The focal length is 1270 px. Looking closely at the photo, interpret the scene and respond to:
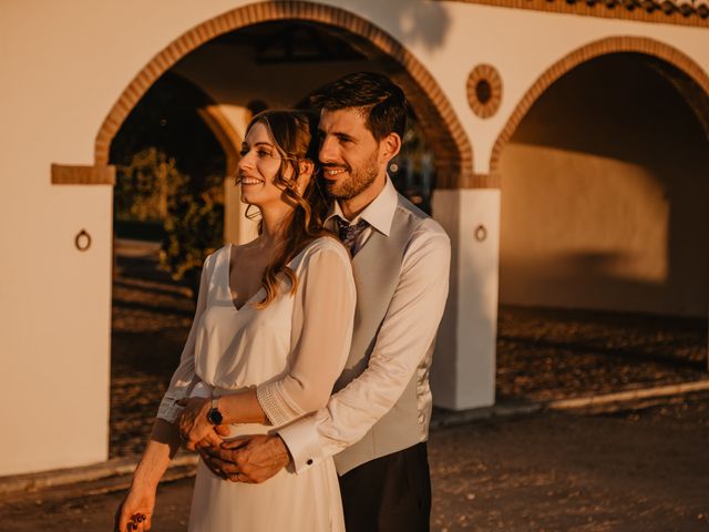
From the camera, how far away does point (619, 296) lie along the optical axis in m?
17.0

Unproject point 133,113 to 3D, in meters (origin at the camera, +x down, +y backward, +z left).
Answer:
(-2.00, -16.64, 2.91)

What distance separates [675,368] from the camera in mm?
12570

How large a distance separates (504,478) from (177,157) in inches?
357

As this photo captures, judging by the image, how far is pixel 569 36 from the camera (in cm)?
1063

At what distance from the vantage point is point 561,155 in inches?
683

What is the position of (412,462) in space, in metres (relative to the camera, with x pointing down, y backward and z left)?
(0.56, -3.58, -0.16)

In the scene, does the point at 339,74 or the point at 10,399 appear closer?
the point at 10,399

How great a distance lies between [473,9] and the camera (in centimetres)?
1002

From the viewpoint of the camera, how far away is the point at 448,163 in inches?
400

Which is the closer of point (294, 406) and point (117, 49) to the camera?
point (294, 406)

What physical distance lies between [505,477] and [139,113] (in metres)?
9.90

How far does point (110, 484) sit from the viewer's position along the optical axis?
7.81 meters

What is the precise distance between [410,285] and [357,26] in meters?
6.20

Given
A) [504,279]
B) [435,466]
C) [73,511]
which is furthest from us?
[504,279]

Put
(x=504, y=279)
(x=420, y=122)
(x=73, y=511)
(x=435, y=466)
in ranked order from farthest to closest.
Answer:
1. (x=504, y=279)
2. (x=420, y=122)
3. (x=435, y=466)
4. (x=73, y=511)

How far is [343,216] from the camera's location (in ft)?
11.6

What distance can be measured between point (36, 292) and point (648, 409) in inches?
214

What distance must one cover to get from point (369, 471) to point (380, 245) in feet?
2.06

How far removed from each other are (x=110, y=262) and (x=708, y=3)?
6.63 metres

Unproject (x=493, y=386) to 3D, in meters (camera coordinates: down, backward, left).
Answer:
(1.00, -10.49, -1.15)

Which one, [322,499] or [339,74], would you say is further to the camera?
[339,74]

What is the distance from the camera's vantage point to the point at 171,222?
1612 centimetres
